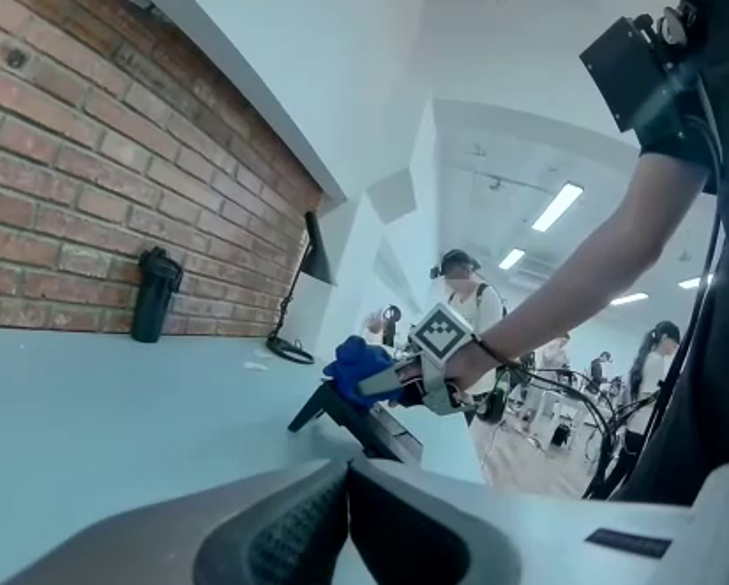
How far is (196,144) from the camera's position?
22.02 inches

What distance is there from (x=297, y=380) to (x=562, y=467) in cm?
428.5

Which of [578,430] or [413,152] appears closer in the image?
[413,152]

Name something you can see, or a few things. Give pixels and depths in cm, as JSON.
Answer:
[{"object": "telephone", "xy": [355, 419], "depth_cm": 36.6}]

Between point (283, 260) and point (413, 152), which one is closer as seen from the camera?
point (283, 260)

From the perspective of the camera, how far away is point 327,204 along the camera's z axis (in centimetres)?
116.0

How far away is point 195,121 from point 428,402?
0.789 m

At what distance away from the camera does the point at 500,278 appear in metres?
5.105

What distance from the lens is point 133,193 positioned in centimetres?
44.7

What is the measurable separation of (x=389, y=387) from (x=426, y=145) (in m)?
1.346

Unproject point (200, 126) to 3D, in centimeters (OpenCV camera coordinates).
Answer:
(-39.7, -42.5, 55.0)

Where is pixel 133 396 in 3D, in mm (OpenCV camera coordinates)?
(-334, 142, 287)

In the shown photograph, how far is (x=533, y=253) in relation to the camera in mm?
4525

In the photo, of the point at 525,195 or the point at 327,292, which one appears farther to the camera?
the point at 525,195

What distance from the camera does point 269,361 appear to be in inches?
28.48

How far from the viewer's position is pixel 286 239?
1.018 meters

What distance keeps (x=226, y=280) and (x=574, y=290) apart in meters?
0.849

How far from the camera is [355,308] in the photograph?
1.360m
